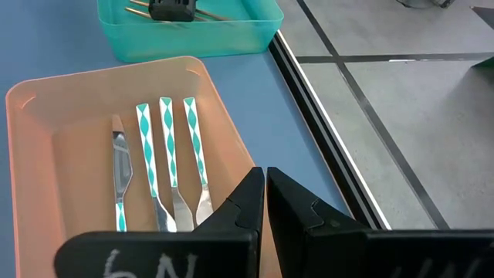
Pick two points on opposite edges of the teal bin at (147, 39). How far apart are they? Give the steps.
Actual size ≈ 24.8 cm
Edges: (104, 31), (275, 31)
Apparent size = 275 − 104 = 171 px
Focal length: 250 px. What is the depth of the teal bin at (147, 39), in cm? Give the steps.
Distance from the camera = focal length × actual size ÷ apparent size = 250 × 24.8 ÷ 171 = 36.3 cm
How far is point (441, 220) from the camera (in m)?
1.29
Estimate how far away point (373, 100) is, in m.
1.66
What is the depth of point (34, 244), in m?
0.19
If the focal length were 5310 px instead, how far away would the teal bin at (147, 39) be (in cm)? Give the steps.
Distance from the camera = focal length × actual size ÷ apparent size = 5310 × 24.8 ÷ 171 = 770.1 cm
